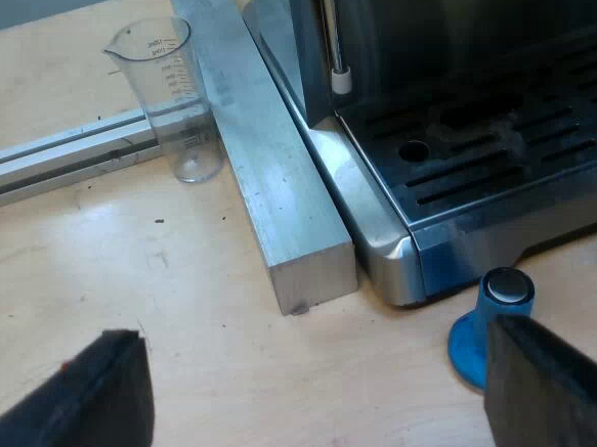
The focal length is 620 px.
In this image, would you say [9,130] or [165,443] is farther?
[9,130]

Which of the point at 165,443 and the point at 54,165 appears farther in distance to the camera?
the point at 54,165

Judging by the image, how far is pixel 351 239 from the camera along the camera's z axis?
35.5 cm

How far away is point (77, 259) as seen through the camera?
443mm

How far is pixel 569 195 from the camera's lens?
1.154 ft

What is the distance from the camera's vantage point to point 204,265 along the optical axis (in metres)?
0.423

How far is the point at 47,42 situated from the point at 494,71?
0.451 metres

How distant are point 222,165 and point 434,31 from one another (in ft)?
0.601

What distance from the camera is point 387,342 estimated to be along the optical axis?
365 millimetres

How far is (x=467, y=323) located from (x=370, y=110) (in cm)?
15.5

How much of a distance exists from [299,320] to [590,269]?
17.9 centimetres

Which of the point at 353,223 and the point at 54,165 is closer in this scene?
the point at 353,223

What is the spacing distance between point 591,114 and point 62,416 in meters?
0.379

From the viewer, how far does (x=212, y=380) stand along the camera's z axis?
1.198 ft

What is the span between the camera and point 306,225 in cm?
36.6

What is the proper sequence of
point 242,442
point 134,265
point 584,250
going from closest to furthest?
point 242,442 < point 584,250 < point 134,265

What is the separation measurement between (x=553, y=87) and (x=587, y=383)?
35.8 centimetres

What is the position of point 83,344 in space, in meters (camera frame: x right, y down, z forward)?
(-0.136, 0.077, 0.395)

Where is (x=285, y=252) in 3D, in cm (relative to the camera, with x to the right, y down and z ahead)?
(-0.8, 1.6, 35.5)

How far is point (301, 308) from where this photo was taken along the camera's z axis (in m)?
0.387

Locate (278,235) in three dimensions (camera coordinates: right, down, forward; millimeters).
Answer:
(-12, 7, 364)

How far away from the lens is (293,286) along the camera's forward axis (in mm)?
368

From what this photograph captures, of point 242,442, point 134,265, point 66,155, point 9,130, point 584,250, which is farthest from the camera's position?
point 9,130
